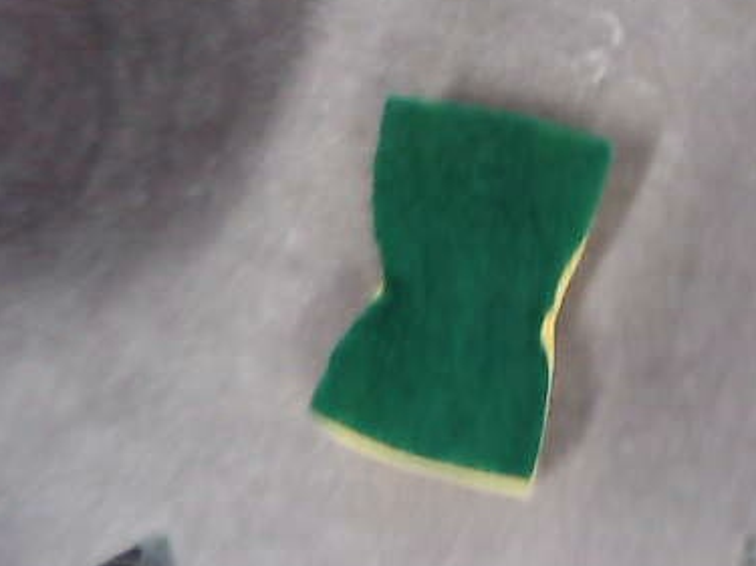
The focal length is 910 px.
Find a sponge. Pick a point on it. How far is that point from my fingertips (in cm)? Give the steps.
Where the fingertips would meet: at (456, 561), depth ≈ 13.4 cm
Sponge: at (434, 383), depth ≈ 24.7 cm
Forward = object depth − fingertip depth = 24.7 − 13.4 = 11.3 cm
Right of the fingertips ≈ -0.6 cm
Down from the fingertips ≈ -2.7 cm
Total distance = √(forward² + right² + down²) = √(11.3² + (-0.6)² + (-2.7)²) = 11.6 cm
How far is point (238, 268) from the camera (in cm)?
29.8
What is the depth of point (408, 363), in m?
0.249
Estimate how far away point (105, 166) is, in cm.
30.7
